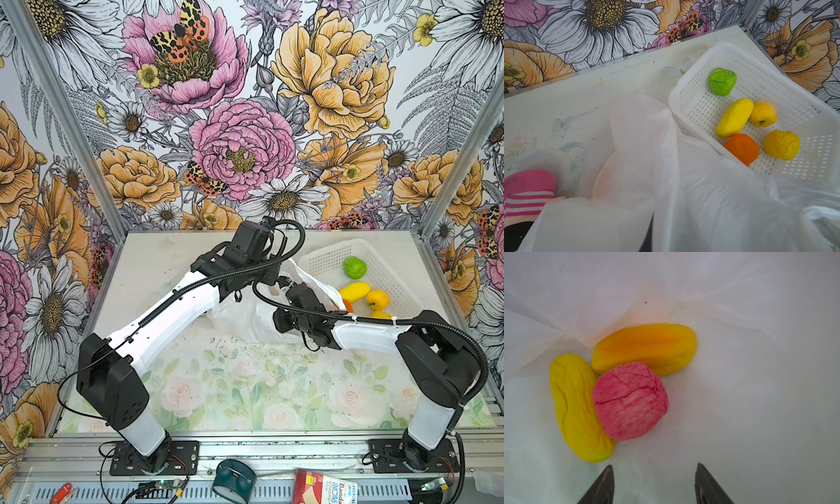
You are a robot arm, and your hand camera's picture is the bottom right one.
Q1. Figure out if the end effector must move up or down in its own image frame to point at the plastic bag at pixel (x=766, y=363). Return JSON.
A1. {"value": "up"}

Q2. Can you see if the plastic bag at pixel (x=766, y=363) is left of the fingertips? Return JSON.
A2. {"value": false}

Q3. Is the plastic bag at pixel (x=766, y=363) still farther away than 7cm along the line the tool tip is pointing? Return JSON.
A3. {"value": true}

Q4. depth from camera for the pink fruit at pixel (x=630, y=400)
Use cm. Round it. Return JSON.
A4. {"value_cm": 13}

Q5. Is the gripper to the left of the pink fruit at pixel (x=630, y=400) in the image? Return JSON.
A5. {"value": false}

